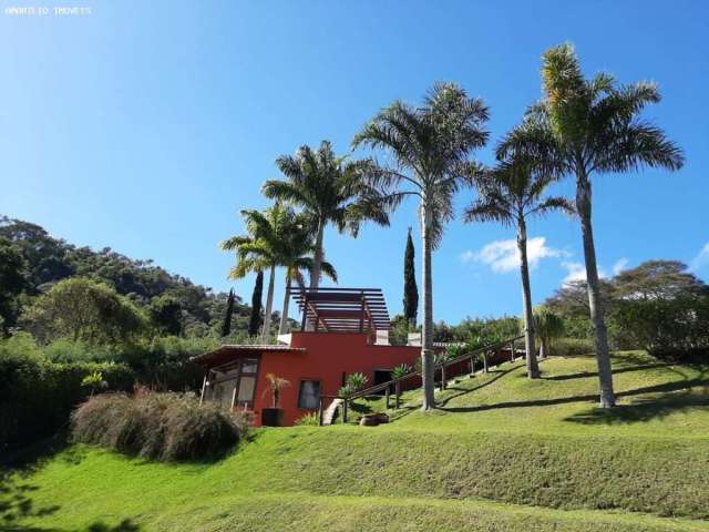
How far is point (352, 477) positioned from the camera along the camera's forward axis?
10.2 metres

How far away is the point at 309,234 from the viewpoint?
2933cm

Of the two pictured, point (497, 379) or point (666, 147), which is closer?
point (666, 147)

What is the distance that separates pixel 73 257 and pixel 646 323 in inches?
2618

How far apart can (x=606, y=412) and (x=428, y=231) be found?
7211mm

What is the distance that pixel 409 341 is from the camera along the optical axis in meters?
25.4

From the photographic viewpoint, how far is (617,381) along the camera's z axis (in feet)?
49.0

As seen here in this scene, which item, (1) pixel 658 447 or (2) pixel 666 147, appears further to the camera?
(2) pixel 666 147

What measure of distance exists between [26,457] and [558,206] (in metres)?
18.3

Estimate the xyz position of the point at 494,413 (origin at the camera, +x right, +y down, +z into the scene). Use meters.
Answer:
(3.70, 3.90, 14.14)

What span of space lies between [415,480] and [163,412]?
24.8 ft

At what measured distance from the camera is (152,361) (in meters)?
26.1

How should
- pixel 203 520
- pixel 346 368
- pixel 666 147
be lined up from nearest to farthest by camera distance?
pixel 203 520, pixel 666 147, pixel 346 368

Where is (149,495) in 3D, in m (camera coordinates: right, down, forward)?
(-4.16, 4.65, 10.84)

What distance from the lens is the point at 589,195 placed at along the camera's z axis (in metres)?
14.9

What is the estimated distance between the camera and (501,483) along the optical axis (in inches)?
356

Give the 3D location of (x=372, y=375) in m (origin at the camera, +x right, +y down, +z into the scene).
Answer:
(0.72, 4.32, 21.23)

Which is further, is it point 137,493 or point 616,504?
point 137,493

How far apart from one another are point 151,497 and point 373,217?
1069 centimetres

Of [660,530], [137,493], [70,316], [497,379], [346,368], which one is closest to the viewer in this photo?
[660,530]

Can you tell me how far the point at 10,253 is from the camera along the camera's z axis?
132ft

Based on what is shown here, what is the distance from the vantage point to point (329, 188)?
2859 centimetres

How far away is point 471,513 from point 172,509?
5538 millimetres
